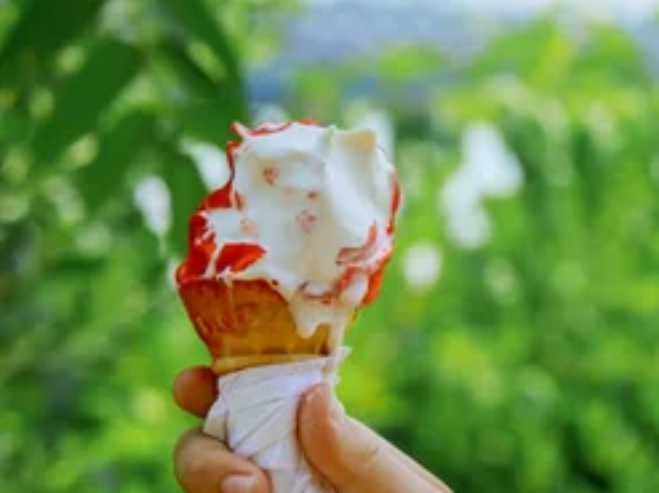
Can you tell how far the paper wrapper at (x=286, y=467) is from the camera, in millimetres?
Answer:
around 978 mm
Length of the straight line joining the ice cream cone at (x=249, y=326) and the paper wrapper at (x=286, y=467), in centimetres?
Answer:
around 5.2 cm
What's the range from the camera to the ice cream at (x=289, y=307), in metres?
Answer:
around 0.992 m
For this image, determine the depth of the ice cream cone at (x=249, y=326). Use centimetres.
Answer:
around 99.7 cm
